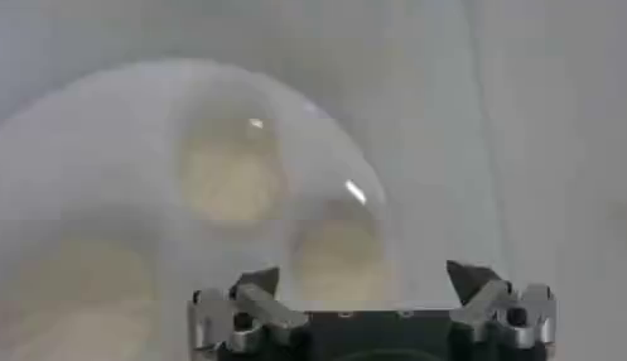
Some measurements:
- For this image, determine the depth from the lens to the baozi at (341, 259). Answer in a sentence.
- Looking through the camera, the baozi at (341, 259) is about 36.7 cm away.
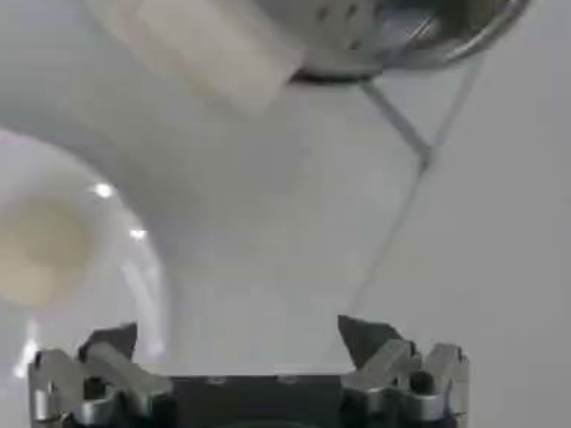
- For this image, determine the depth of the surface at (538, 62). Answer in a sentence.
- Looking through the camera, the surface at (538, 62) is about 60.4 cm away.
